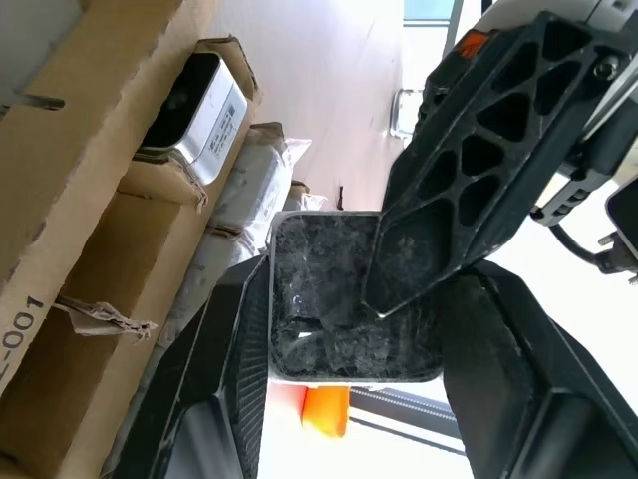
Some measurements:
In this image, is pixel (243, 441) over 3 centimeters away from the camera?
yes

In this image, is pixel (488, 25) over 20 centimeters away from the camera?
no

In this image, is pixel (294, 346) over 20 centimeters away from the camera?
no

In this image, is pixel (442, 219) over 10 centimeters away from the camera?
no

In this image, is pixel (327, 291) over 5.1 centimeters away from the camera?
yes

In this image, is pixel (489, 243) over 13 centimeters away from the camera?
no

